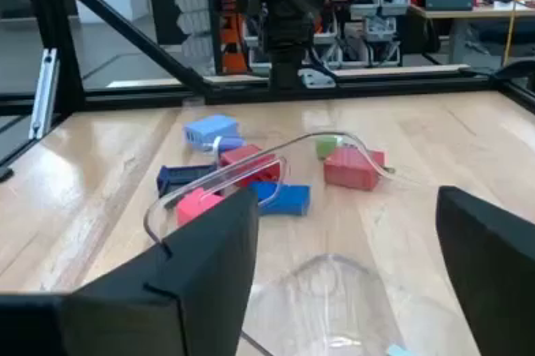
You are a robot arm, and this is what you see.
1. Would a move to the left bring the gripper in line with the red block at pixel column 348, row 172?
Nope
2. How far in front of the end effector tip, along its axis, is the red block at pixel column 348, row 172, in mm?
About 320 mm
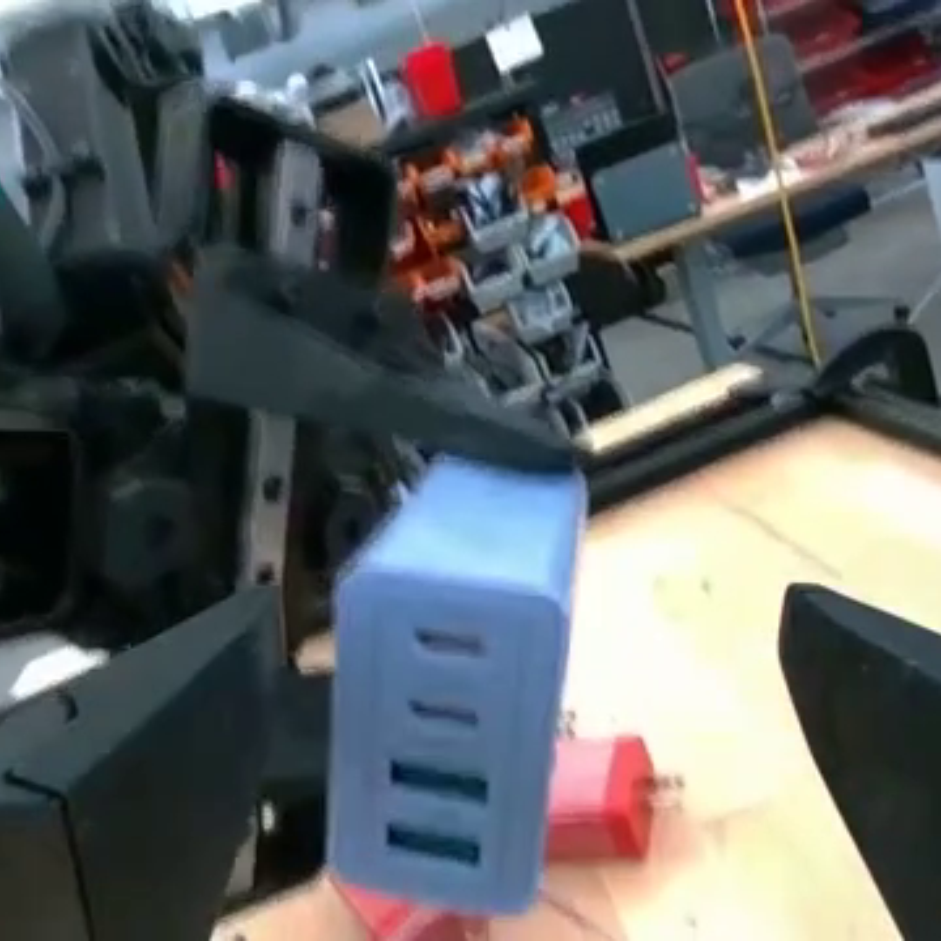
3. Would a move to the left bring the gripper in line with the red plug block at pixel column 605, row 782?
Nope
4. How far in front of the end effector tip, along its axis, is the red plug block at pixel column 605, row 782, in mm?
About 182 mm
